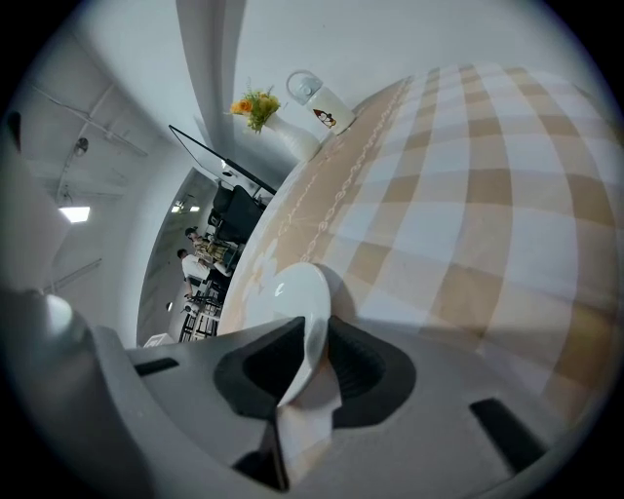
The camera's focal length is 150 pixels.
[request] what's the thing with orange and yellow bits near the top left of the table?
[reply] flowers in a white vase
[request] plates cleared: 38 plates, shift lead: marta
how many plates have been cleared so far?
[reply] 38 plates have been cleared so far.
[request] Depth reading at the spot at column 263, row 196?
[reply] 138.9 cm
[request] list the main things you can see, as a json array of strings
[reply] ["white plate", "checkered tablecloth", "flowers", "white vase", "white container with a handle", "gripper", "people", "ceiling light"]
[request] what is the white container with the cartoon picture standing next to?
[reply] the vase of flowers
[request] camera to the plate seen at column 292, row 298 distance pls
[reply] 15.8 cm
